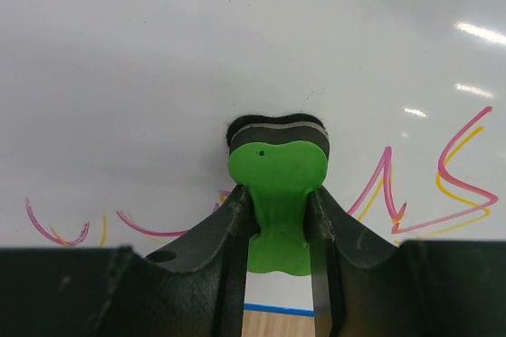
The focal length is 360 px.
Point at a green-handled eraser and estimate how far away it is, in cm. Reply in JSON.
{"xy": [278, 154], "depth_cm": 12.4}
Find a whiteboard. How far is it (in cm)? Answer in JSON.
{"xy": [146, 36], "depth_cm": 13.5}
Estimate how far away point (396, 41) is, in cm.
13.8
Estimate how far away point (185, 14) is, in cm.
13.1
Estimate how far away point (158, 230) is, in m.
0.192
